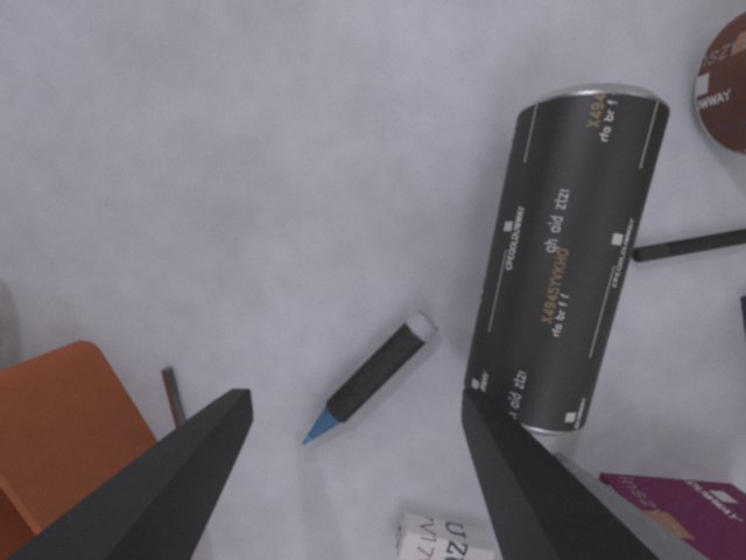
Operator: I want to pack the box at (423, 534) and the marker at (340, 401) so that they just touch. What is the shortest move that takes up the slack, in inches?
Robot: 3 inches.
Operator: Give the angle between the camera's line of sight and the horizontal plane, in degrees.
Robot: 81°.
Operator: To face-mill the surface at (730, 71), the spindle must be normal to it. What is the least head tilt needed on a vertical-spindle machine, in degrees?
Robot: 90°.
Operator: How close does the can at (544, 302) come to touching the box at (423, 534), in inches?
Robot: 4 inches.
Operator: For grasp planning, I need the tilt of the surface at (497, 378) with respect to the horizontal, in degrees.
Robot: 52°.
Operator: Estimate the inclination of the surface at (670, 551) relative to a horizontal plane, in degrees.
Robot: 66°.
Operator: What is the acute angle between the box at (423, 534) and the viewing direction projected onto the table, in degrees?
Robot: 76°.
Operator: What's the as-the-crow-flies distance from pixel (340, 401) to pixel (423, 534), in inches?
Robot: 4 inches.
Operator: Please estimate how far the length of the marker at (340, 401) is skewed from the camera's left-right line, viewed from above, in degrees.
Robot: 47°.
